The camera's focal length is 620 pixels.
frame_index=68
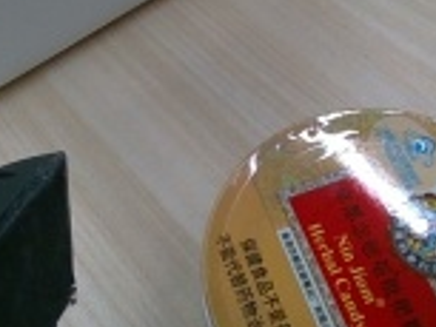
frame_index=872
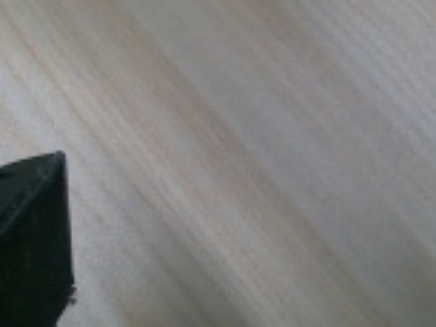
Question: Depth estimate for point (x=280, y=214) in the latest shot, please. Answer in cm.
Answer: about 13.3 cm

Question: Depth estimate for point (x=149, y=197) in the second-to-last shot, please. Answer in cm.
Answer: about 16.3 cm

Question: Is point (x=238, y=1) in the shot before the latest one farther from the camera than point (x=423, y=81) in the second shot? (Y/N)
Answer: Y

